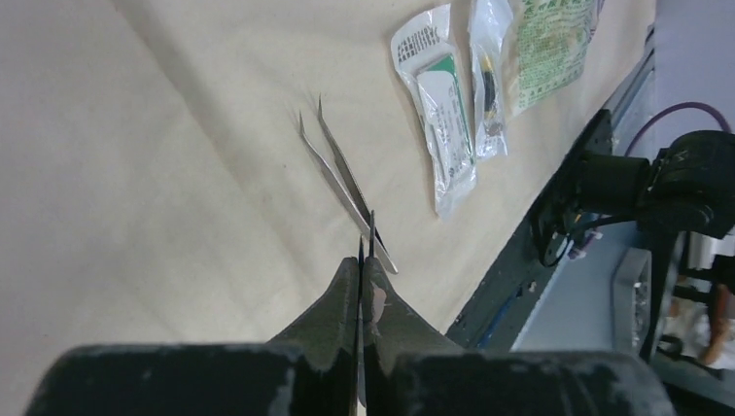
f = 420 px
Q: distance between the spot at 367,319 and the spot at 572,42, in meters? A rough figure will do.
0.30 m

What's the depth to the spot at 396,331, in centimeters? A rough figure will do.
8 cm

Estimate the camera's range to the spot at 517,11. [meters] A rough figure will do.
0.28 m

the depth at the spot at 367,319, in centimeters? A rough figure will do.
9 cm

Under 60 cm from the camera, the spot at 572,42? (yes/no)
Yes

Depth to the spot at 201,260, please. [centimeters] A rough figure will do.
17 cm

